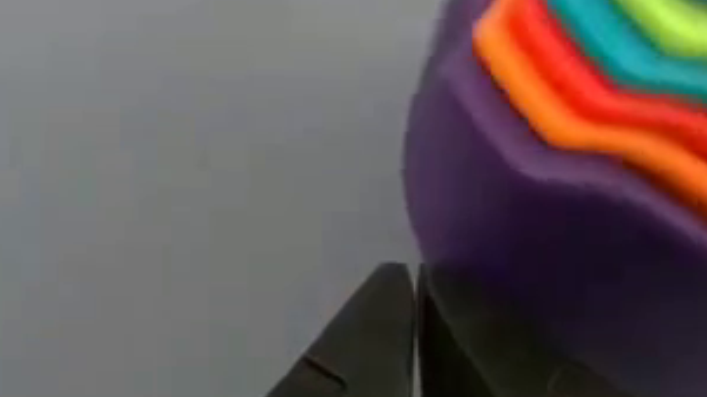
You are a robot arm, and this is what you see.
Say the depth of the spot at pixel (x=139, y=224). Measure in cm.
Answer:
15 cm or so.
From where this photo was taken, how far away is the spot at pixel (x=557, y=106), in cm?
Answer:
8 cm.
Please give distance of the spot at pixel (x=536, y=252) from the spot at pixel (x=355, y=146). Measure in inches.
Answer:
Roughly 3 in in a straight line.
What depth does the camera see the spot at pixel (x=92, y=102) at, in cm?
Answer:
About 16 cm.
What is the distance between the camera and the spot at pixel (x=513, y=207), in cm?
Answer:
Maybe 9 cm.
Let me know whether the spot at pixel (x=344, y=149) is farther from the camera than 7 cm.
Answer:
yes
